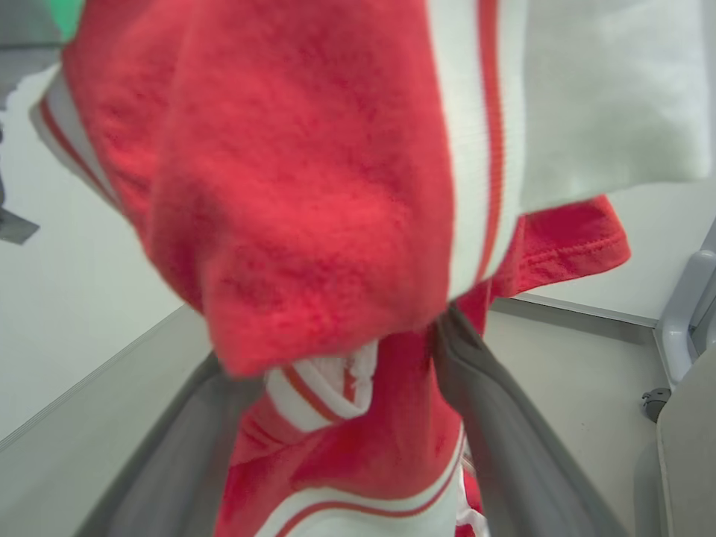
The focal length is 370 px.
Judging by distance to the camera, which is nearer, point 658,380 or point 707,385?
point 707,385

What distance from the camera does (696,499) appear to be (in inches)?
13.76

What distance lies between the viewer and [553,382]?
0.690 meters

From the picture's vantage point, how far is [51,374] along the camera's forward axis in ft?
1.879

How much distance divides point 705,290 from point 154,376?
3.443ft

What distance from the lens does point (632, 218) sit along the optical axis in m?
0.651

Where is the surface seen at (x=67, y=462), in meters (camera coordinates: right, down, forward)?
(-0.491, 0.329, 0.574)

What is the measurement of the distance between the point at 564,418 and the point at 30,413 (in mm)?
888

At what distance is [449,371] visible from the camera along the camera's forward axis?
0.286ft

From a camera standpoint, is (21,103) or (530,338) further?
(530,338)

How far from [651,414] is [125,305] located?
37.46 inches

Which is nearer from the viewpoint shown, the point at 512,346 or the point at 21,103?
the point at 21,103

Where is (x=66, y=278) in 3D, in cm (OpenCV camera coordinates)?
(-48.0, 1.7, 56.5)

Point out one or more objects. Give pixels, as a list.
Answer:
- clothing (307,187)

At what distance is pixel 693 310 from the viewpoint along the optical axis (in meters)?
0.672

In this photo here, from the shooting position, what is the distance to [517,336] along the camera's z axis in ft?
2.601

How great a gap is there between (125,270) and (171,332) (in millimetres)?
240

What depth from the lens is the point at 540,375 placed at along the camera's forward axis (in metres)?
0.705
